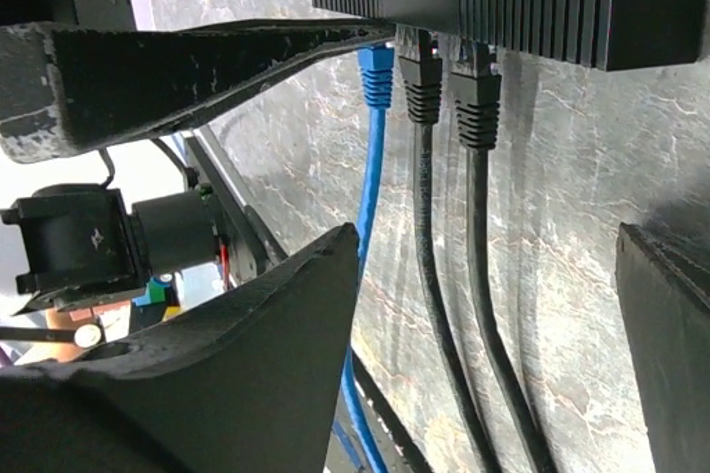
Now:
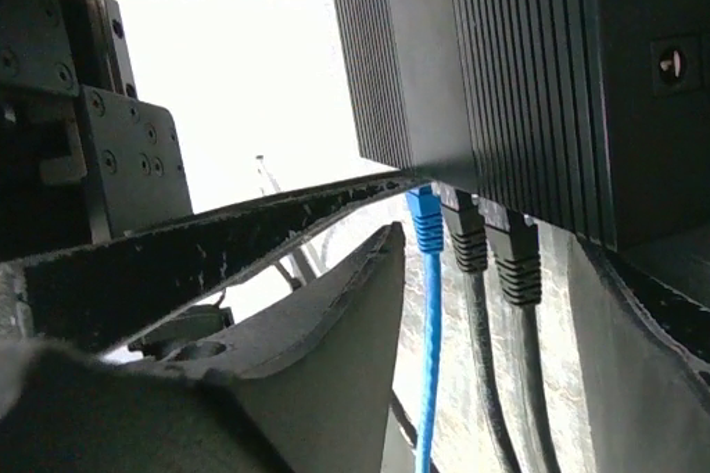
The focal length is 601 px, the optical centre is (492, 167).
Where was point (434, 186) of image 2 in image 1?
[394, 40]
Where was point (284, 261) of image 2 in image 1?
[178, 151]
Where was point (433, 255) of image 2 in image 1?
[380, 111]
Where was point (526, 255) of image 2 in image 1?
[488, 102]
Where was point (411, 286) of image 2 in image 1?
[338, 161]
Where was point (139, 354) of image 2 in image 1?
[15, 230]
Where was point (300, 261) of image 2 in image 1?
[197, 150]
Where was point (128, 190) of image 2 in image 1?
out of view
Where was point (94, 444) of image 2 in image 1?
on the gripper
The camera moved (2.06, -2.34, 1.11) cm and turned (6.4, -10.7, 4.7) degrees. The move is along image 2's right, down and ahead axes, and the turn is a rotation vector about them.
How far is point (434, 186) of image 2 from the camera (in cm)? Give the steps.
Match in image 1: (394, 40)
Lens distortion: small
With the camera's turn undone = (394, 40) rotated by (-6.4, 10.7, -4.7) degrees = (501, 114)
Shift in y = 114 - 186 = -72 px
Pixels from centre = 114 - 167 = -53 px
Depth = (focal length × move down - pixels from centre × move ahead) / shift = (601 × (-2.34) - (-53) × 1.11) / (-72) = (-1406.34 - (-58.83)) / (-72) = -1347.51 / (-72) = 18.7 cm
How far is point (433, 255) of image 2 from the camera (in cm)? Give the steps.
Match in image 1: (380, 111)
Lens distortion: small
With the camera's turn undone = (380, 111) rotated by (-6.4, 10.7, -4.7) degrees = (492, 183)
Shift in y = 183 - 255 = -72 px
Pixels from centre = 183 - 167 = 16 px
Depth = (focal length × move down - pixels from centre × move ahead) / shift = (601 × (-2.34) - 16 × 1.11) / (-72) = (-1406.34 - 17.76) / (-72) = -1424.1 / (-72) = 19.8 cm
